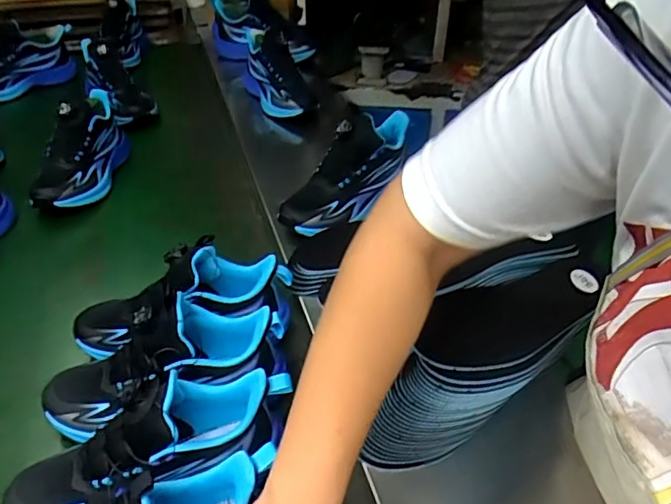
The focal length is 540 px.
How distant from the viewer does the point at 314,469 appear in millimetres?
334

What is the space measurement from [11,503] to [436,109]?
4.291 feet

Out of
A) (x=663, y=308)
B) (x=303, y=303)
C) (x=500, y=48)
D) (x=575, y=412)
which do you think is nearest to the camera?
(x=663, y=308)

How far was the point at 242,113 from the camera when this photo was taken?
1376mm

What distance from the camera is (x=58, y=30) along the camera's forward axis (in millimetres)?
1130

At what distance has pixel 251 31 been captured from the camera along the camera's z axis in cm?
115.1

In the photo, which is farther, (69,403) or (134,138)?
(134,138)

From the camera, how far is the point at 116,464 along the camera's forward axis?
45.7 centimetres

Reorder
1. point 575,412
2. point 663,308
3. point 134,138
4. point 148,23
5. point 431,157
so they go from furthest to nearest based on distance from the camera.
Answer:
1. point 148,23
2. point 134,138
3. point 575,412
4. point 431,157
5. point 663,308

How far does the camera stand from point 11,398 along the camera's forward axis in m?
0.593

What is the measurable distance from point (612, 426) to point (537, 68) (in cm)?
18.2

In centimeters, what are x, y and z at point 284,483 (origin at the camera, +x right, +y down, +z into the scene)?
(-3.1, 14.3, 33.5)

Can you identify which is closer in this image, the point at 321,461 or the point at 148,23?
the point at 321,461

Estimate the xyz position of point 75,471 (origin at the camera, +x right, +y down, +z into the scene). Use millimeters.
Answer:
(-221, 187, 463)

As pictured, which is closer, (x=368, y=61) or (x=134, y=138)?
(x=134, y=138)

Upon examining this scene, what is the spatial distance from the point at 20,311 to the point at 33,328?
0.146 feet

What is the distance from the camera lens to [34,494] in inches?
17.95

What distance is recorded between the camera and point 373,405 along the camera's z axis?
345 mm

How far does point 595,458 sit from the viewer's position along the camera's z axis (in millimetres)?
477

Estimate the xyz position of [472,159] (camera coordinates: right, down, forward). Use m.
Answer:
(0.073, -0.049, 0.290)

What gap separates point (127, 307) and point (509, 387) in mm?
423

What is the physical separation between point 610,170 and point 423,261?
0.115 metres

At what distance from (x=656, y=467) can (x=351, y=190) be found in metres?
0.548
